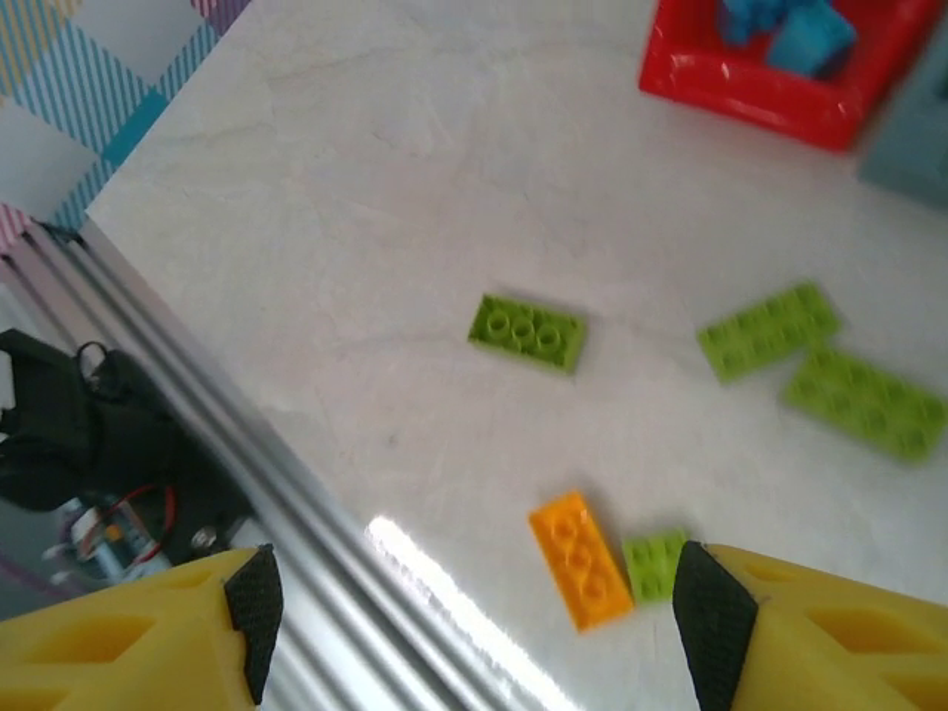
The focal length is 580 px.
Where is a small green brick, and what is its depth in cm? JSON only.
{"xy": [655, 565], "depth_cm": 28.4}
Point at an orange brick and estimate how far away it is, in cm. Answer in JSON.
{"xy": [581, 560], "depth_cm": 29.7}
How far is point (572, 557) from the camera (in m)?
0.299
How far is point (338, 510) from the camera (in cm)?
37.5
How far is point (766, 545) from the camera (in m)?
0.286
